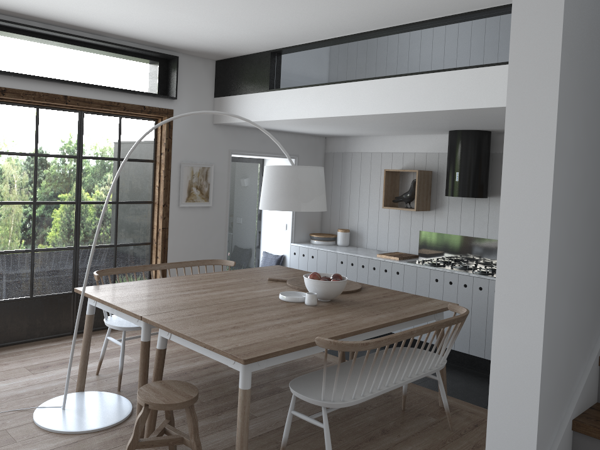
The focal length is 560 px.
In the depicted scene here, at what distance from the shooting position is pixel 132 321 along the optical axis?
349 cm

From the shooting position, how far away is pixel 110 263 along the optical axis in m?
5.48

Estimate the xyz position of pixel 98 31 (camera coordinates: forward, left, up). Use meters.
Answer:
(4.81, 1.82, 1.75)

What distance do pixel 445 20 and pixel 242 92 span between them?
229 cm

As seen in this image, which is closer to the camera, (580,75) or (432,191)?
(580,75)

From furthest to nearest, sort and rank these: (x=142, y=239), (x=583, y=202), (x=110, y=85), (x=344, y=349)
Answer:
(x=142, y=239) > (x=110, y=85) > (x=344, y=349) > (x=583, y=202)

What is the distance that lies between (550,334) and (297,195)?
5.91 ft

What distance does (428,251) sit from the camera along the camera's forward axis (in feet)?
21.1

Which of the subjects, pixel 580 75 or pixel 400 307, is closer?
pixel 580 75

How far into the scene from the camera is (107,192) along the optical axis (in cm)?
537

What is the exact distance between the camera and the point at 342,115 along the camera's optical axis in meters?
4.79

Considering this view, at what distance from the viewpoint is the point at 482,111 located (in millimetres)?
4131

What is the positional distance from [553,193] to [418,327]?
1.42 m

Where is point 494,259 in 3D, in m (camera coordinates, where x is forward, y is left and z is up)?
(5.91, -2.01, -0.35)

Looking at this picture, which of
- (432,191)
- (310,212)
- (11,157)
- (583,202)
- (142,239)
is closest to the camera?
(583,202)

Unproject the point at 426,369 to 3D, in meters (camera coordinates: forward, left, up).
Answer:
(3.56, -0.78, -0.89)

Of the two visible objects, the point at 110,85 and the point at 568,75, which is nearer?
the point at 568,75

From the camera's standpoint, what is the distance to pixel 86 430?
340 centimetres

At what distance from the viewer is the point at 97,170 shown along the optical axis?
5271 millimetres

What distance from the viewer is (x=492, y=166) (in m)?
5.88

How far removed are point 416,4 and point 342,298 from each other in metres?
2.13

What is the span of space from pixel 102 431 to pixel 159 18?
121 inches

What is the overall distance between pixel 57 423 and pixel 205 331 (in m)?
1.26
